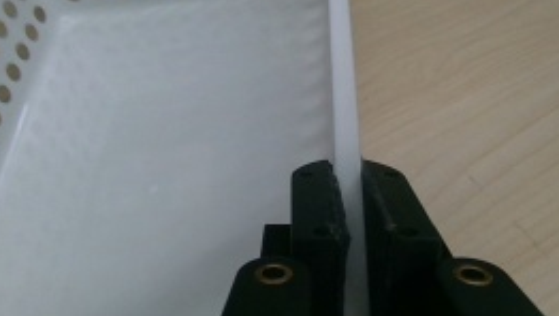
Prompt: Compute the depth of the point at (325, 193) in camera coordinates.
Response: 8.8 cm.

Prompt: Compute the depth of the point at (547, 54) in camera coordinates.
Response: 23.1 cm.

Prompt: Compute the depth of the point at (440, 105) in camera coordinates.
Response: 21.9 cm.

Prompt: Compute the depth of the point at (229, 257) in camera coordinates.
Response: 17.5 cm.

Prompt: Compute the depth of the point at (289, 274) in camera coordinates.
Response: 6.9 cm.

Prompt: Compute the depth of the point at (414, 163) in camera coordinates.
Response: 20.3 cm.

